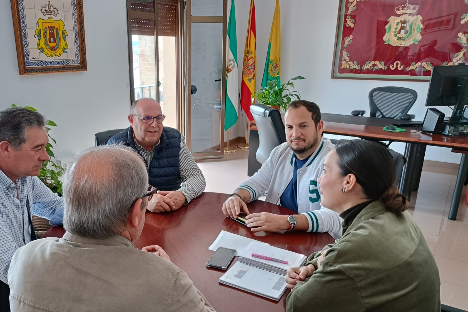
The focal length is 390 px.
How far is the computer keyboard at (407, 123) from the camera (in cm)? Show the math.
Edges: (392, 123), (422, 124)
True size across the line of sight ≈ 31.3 cm
Size in the image = √((422 - 392)² + (124 - 123)²) = 30 px
Distance from the camera = focal length × true size / size in the image = 390 × 31.3 / 30 = 406.9 cm
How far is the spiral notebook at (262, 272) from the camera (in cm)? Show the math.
Edges: (220, 277), (281, 297)
True size across the line of sight ≈ 22.5 cm
Size in the image = √((281 - 220)² + (297 - 277)²) = 64 px
Distance from the camera = focal length × true size / size in the image = 390 × 22.5 / 64 = 137.1 cm
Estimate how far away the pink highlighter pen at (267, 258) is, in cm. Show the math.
Edges: (251, 254), (288, 263)
True size across the line of sight ≈ 14.0 cm
Size in the image = √((288 - 251)² + (263 - 254)²) = 38 px
Distance from the camera = focal length × true size / size in the image = 390 × 14.0 / 38 = 143.7 cm
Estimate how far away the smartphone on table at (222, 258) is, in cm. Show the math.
Edges: (206, 266), (235, 250)
True size across the line of sight ≈ 12.0 cm
Size in the image = √((235 - 206)² + (266 - 250)²) = 33 px
Distance from the camera = focal length × true size / size in the image = 390 × 12.0 / 33 = 141.8 cm
